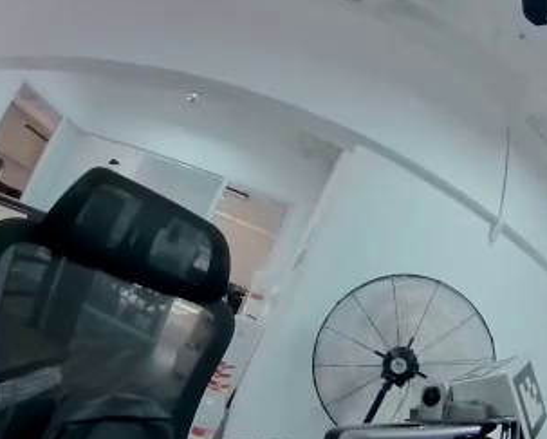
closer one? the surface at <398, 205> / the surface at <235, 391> the surface at <235, 391>
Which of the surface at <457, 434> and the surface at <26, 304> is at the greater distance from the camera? the surface at <26, 304>
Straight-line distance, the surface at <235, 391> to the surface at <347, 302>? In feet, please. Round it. 3 feet
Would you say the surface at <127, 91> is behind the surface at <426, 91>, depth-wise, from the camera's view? yes
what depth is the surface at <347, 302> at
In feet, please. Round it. 4 feet
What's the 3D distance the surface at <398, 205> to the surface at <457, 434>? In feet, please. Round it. 5 feet
